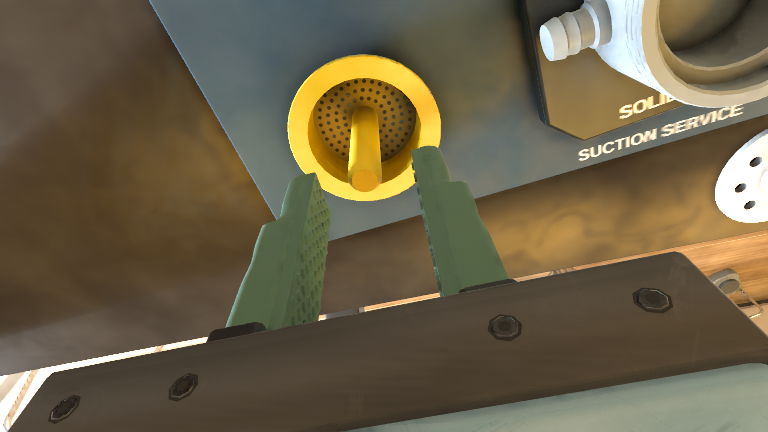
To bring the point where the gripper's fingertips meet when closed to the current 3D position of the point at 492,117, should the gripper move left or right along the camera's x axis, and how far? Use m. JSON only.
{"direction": "right", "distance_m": 0.063}

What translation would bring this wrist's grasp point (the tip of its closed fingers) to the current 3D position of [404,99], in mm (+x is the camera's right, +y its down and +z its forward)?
(16, -46, 48)

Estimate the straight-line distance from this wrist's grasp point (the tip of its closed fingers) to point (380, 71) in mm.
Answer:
52

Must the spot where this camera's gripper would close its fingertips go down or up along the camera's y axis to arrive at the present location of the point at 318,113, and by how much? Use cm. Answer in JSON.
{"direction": "up", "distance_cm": 3.9}

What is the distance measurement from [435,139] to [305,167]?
0.06m

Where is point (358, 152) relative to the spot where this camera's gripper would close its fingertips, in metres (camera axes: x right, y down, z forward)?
(-0.004, -0.012, 0.004)

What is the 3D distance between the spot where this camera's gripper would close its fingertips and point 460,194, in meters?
0.05

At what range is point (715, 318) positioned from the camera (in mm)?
52

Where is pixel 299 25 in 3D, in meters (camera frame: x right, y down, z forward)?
(-0.038, -0.087, 0.183)

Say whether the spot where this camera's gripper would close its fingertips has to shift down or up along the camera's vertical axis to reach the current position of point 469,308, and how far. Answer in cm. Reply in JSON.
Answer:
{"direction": "down", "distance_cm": 2.7}

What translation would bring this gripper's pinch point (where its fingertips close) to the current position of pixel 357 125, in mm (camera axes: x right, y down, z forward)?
(-6, -28, 29)

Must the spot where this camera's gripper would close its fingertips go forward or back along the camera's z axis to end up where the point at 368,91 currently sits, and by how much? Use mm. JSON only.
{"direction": "forward", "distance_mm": 45}

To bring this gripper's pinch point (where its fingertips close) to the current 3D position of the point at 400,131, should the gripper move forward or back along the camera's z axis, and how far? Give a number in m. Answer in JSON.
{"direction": "forward", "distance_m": 0.057}

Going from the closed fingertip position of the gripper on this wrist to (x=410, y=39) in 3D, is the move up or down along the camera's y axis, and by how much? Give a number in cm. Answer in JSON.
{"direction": "up", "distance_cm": 7.0}

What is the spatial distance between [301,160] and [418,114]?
0.06m

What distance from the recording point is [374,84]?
0.20 meters

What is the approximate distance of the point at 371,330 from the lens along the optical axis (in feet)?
0.21

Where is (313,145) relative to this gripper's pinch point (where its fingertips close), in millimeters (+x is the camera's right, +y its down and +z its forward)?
(-28, -22, 43)

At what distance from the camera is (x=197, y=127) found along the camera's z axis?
8.51 inches

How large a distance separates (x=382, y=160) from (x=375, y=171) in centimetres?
7.1
